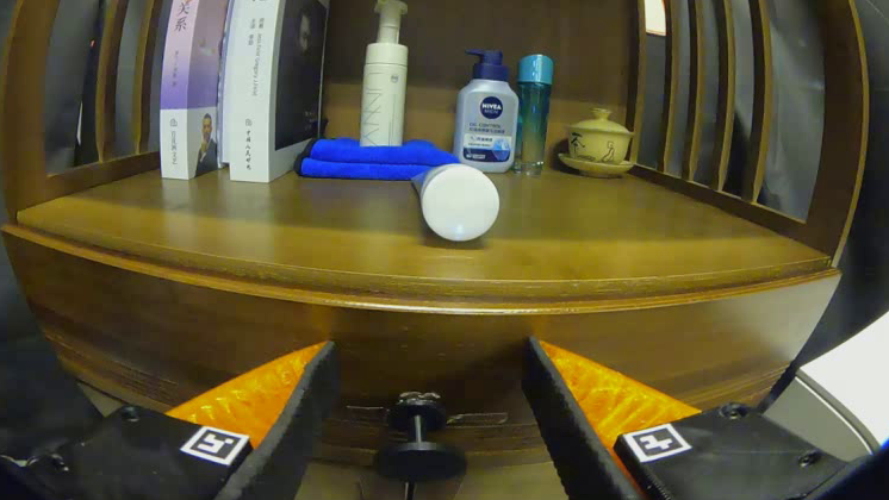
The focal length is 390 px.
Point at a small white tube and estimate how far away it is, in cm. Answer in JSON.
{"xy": [460, 199], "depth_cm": 17.5}
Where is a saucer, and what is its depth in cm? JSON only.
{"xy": [598, 169], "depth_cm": 39.4}
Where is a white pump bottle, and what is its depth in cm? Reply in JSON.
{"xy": [381, 122], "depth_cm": 36.1}
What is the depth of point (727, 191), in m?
0.286
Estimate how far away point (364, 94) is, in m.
0.362
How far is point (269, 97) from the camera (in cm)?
26.1
